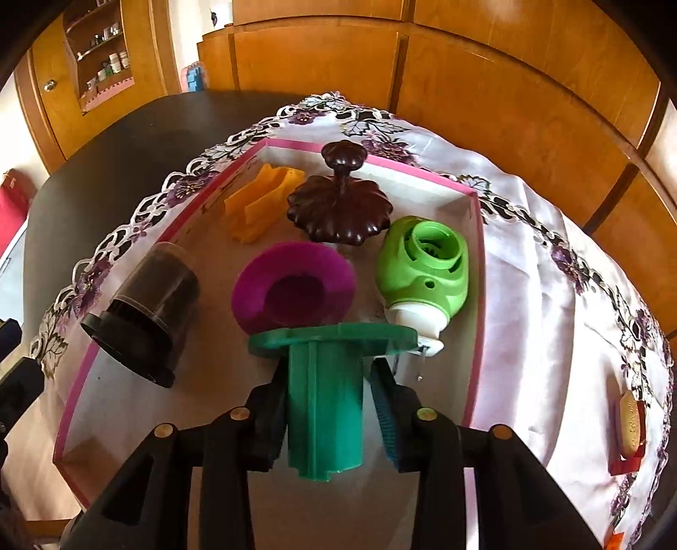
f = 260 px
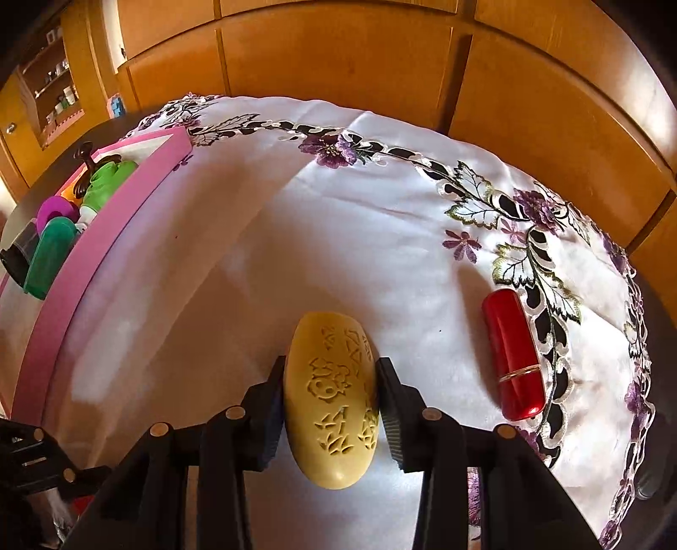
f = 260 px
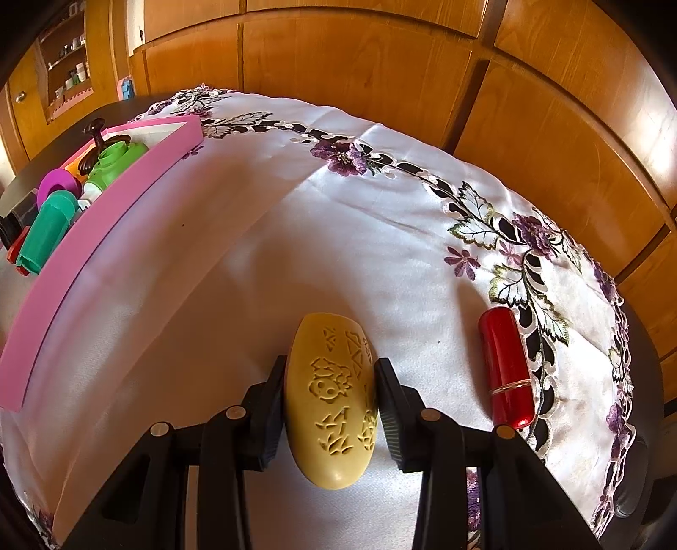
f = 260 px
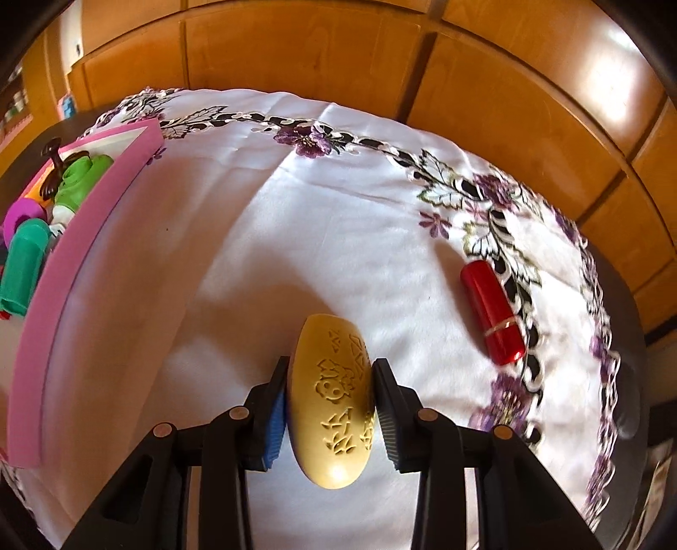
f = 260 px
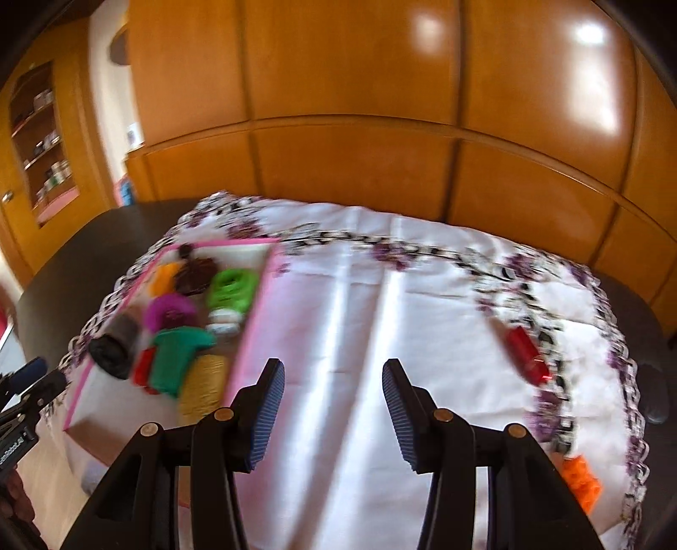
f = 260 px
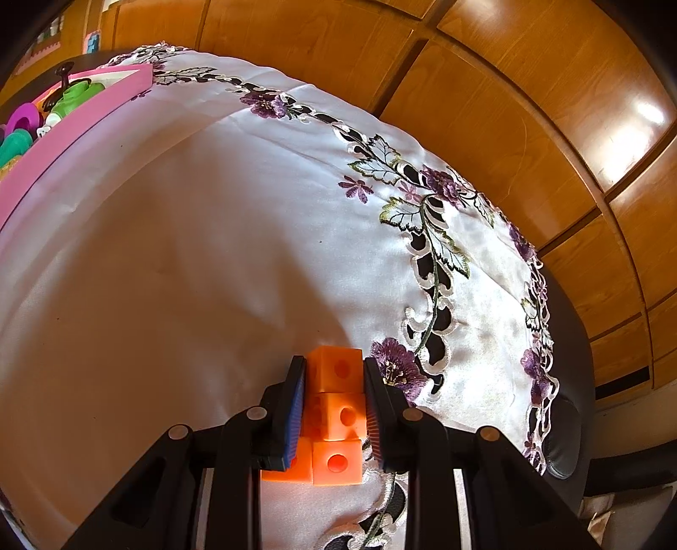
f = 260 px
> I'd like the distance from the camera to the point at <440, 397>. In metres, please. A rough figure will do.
about 0.14 meters
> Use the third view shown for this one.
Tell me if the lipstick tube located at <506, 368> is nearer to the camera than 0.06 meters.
no
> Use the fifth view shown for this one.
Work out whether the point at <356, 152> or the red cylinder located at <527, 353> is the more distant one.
the point at <356, 152>
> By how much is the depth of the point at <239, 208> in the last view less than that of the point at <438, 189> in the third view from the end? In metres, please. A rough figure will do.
0.06 meters
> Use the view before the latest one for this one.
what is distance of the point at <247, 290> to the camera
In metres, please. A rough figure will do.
about 0.24 meters
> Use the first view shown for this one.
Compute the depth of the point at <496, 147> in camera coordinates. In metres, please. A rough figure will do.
about 0.28 meters
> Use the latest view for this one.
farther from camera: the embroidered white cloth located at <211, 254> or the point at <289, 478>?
the embroidered white cloth located at <211, 254>
